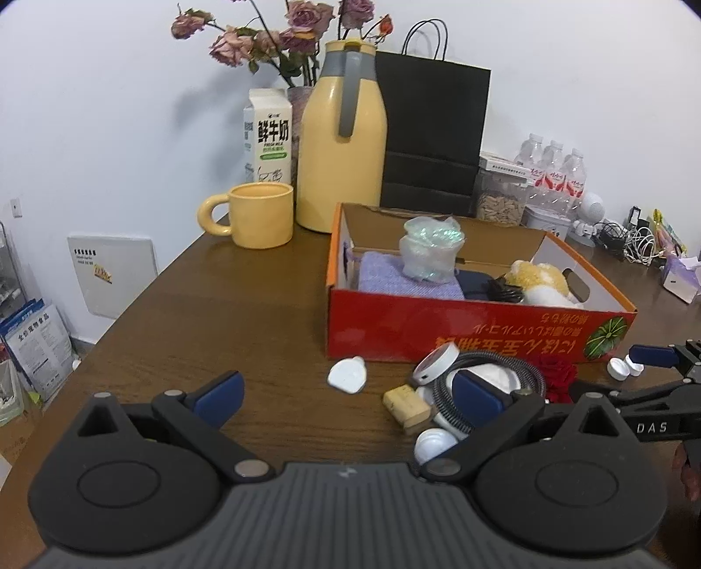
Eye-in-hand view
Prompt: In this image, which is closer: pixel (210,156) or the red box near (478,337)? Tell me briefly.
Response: I'd say the red box near (478,337).

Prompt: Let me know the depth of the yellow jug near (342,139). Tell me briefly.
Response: 435 mm from the camera.

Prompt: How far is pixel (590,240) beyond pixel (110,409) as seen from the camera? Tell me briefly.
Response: Approximately 603 mm.

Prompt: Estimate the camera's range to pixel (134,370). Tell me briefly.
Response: It's 236 mm away.

